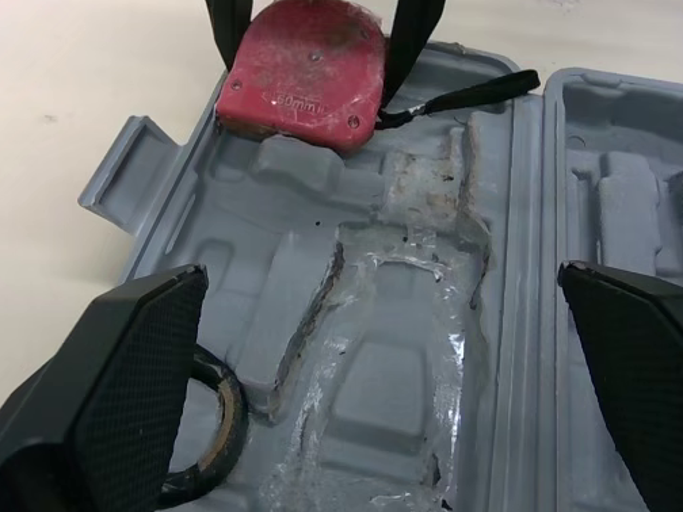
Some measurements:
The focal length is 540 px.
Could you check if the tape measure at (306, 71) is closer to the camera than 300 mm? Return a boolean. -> true
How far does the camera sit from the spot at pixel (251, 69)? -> From where the picture was taken, the spot at pixel (251, 69) is about 196 mm away.
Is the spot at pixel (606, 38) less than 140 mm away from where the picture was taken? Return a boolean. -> false
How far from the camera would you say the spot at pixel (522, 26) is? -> In camera coordinates, the spot at pixel (522, 26) has a depth of 258 mm.
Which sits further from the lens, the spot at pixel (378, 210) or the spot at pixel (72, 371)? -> Between the spot at pixel (378, 210) and the spot at pixel (72, 371), the one that lies farther from the camera is the spot at pixel (378, 210).
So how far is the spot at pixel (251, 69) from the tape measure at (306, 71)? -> Measured in 3D, the distance from the spot at pixel (251, 69) to the tape measure at (306, 71) is 21 mm.
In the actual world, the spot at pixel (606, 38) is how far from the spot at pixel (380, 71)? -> The vector from the spot at pixel (606, 38) to the spot at pixel (380, 71) has a length of 132 mm.
